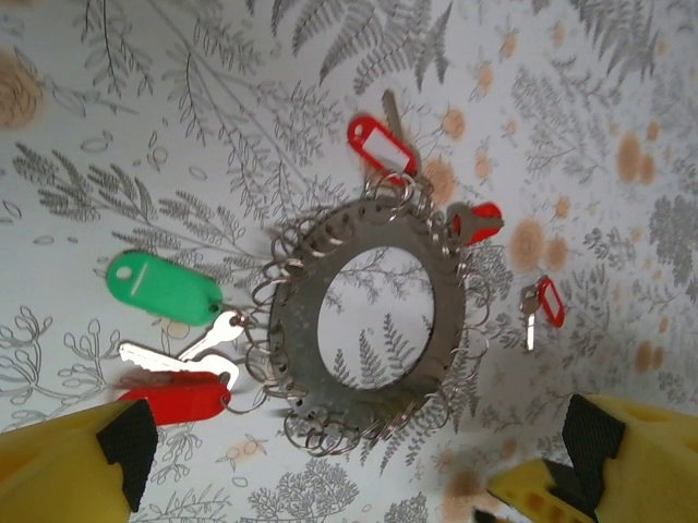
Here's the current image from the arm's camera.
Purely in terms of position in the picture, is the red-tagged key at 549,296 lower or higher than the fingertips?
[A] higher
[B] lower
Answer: A
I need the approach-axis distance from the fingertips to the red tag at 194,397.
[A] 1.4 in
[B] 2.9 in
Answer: B
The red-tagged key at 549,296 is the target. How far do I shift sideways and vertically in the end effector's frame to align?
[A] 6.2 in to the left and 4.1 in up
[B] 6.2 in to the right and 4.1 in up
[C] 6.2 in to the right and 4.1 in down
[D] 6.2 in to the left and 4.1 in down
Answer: C
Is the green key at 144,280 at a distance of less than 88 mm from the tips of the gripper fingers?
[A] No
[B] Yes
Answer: A
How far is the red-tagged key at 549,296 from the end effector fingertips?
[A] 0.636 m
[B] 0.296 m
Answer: B
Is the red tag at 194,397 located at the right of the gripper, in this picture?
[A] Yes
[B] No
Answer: B
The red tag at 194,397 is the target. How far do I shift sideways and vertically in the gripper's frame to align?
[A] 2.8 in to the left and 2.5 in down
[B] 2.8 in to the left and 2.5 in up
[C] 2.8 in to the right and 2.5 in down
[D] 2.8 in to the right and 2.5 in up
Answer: A
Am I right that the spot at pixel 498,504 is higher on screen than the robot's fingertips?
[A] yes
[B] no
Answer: B
